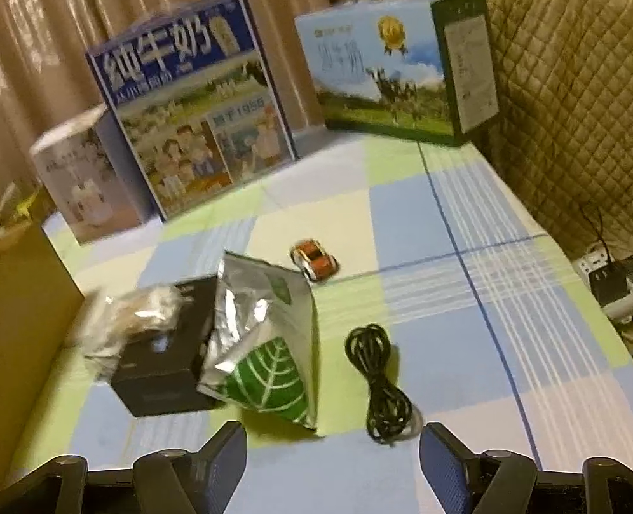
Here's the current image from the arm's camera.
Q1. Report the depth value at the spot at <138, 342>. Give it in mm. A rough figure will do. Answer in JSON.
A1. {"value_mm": 382}

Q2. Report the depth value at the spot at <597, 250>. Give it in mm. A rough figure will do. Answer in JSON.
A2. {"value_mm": 758}

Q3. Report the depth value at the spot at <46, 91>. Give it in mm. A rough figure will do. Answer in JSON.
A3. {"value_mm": 1544}

